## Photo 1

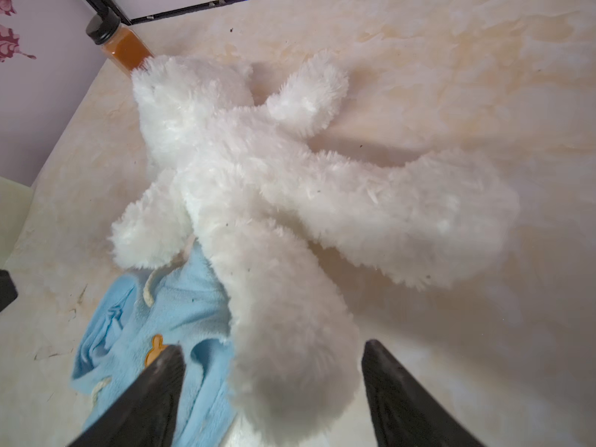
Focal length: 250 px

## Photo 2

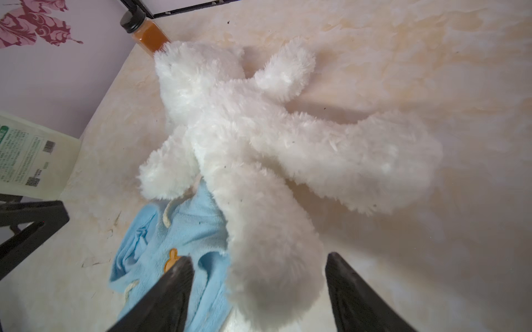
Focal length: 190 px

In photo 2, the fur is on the right.
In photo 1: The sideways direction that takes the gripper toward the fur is right.
